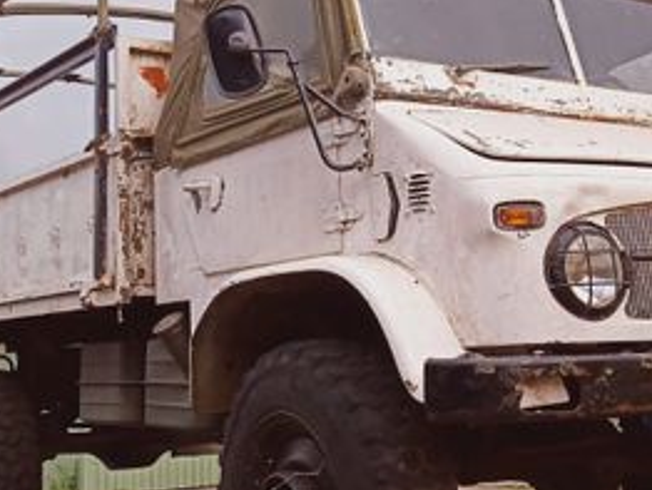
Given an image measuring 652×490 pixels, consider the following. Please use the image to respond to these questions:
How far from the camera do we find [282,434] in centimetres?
349

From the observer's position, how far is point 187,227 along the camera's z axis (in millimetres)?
4452

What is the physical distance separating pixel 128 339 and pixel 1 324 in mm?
1166

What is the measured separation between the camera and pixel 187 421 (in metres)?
4.53

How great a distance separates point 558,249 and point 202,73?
1817 mm

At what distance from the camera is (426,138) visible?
11.0 feet

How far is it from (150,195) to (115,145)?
24 centimetres

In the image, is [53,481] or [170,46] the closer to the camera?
[170,46]

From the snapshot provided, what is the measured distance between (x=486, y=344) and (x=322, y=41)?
4.04ft

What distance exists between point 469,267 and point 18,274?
296 cm

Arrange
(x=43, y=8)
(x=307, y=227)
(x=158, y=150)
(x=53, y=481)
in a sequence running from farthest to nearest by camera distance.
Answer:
(x=53, y=481) → (x=43, y=8) → (x=158, y=150) → (x=307, y=227)

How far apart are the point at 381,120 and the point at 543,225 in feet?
2.09

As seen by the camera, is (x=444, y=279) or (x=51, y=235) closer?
(x=444, y=279)

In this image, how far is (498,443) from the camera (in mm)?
3410

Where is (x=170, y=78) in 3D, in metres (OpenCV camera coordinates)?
(-0.61, -0.65, 4.62)

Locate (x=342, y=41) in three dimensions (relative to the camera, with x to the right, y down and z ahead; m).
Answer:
(0.05, -0.65, 3.75)

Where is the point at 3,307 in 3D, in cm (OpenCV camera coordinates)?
(-153, 29, 565)

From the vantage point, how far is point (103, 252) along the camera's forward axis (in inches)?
186

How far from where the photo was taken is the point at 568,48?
13.9ft

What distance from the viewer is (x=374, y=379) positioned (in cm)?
321

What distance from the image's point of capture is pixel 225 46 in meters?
3.62

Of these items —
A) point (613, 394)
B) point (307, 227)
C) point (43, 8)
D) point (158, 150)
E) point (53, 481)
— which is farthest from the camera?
point (53, 481)

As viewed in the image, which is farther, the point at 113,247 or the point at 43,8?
the point at 43,8
